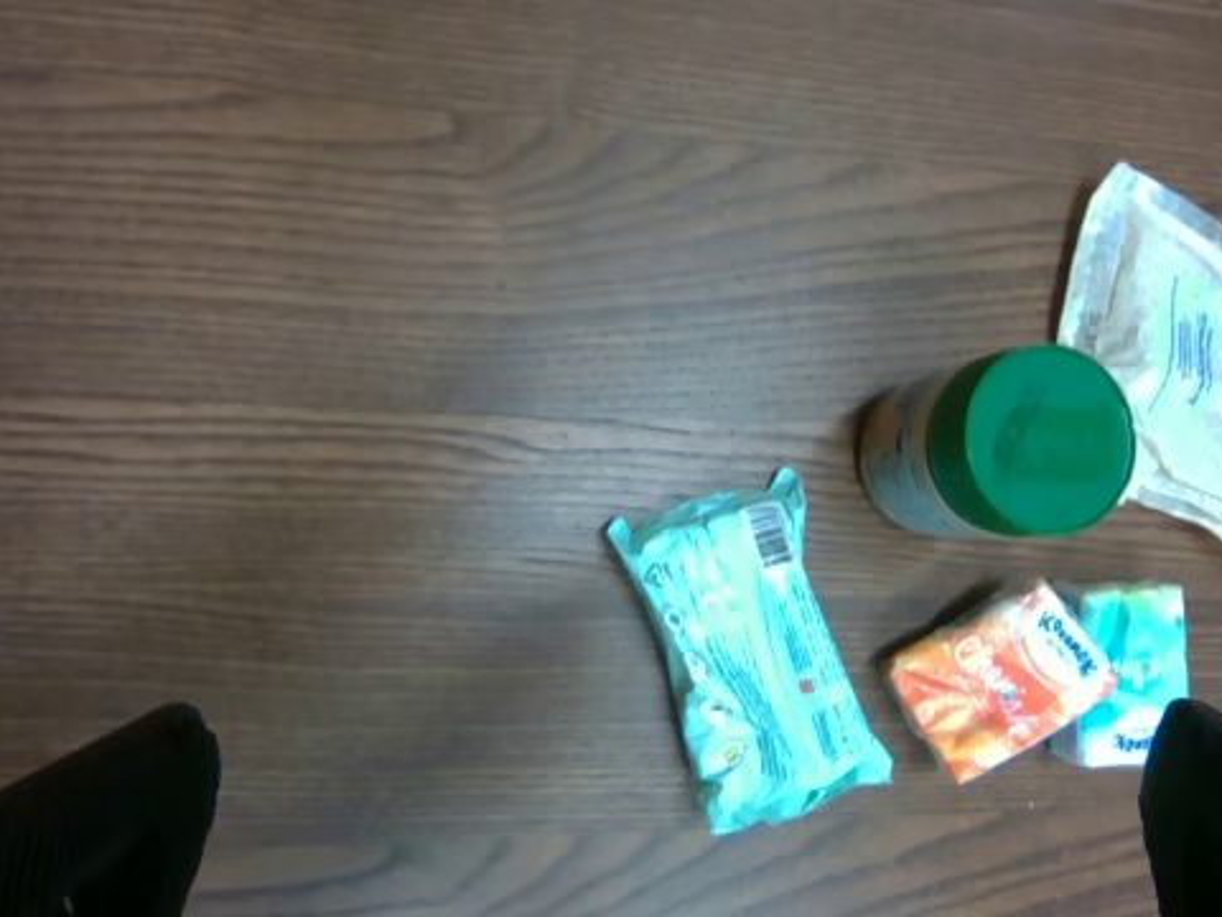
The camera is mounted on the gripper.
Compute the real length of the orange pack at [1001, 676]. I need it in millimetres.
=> Approximately 75 mm
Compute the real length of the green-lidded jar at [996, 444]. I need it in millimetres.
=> Approximately 98 mm
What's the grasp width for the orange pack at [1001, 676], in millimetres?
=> Approximately 53 mm
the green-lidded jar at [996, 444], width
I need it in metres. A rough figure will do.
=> Approximately 0.06 m
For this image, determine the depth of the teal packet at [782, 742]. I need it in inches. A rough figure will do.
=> Approximately 12 in
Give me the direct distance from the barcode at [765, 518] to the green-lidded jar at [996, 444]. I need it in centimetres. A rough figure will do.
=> Approximately 9 cm
